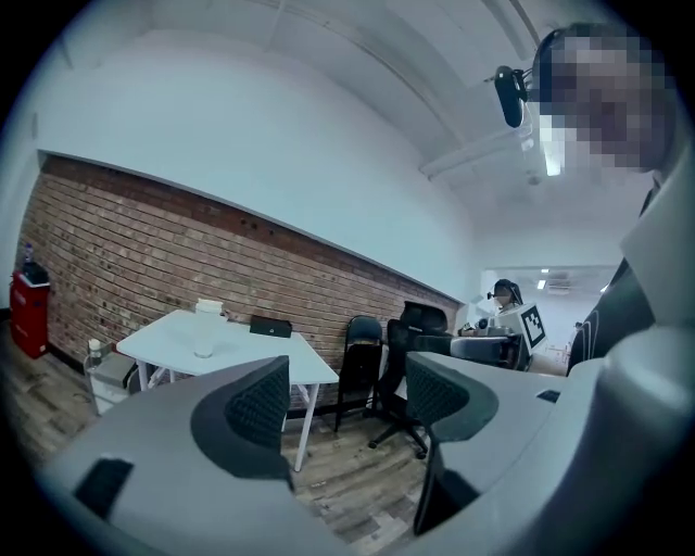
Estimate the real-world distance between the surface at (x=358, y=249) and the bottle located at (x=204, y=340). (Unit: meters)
1.061
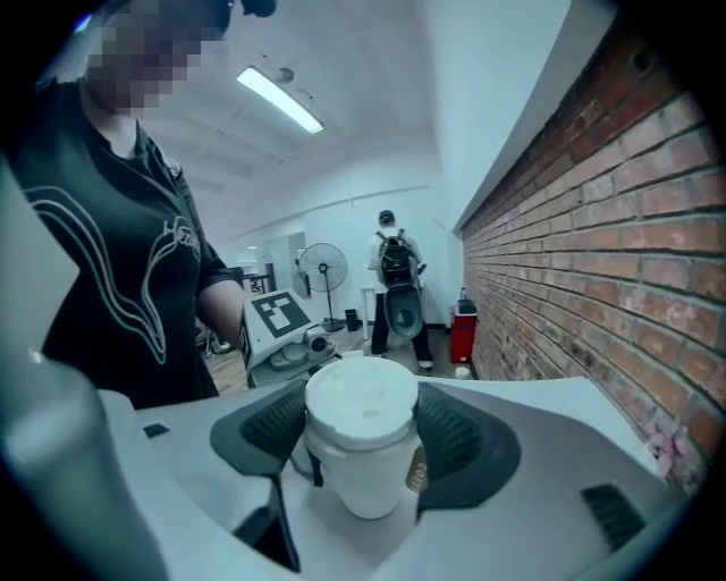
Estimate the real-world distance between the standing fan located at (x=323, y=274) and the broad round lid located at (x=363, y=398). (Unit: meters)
2.667
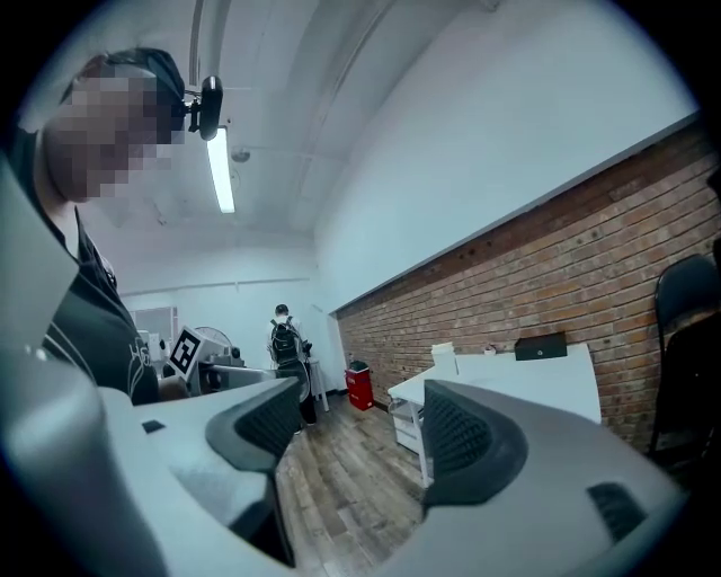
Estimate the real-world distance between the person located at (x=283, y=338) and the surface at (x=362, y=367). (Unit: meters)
1.045
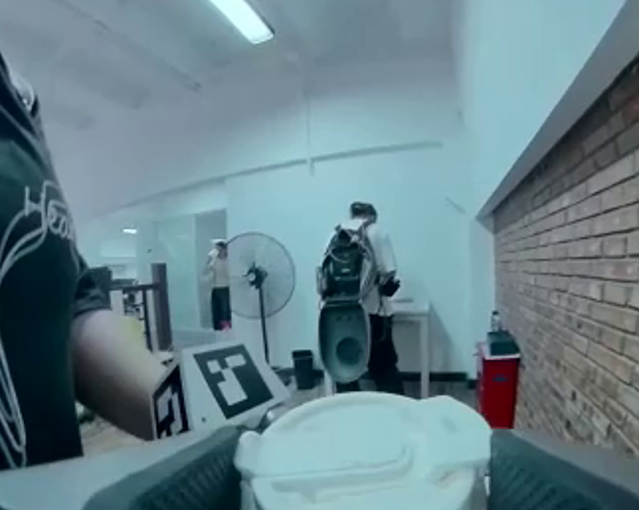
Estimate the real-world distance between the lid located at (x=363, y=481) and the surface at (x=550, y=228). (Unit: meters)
1.221
